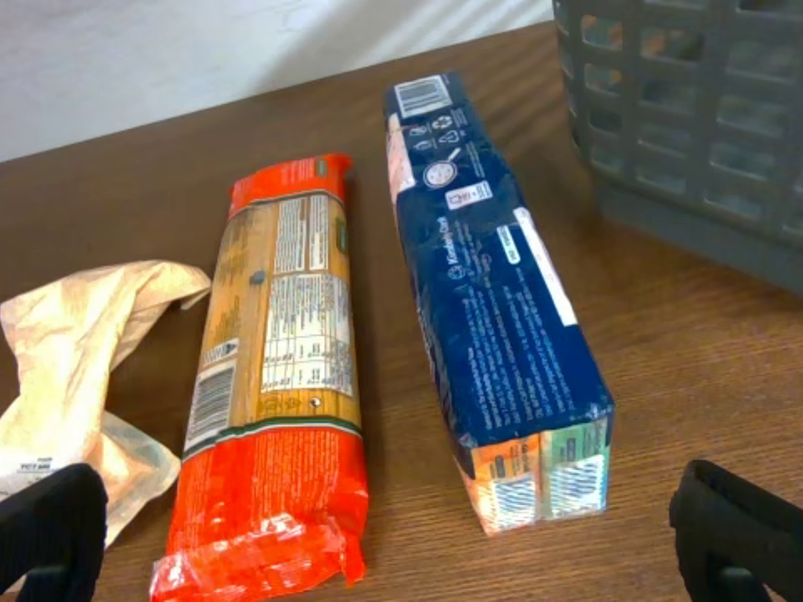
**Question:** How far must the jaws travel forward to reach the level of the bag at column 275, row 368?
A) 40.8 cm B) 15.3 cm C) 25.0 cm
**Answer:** B

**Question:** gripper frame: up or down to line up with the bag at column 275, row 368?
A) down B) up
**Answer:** A

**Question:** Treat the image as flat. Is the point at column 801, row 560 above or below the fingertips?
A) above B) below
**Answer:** B

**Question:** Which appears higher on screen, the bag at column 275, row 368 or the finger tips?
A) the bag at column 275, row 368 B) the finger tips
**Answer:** A

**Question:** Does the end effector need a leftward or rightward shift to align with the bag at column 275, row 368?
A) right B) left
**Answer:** B

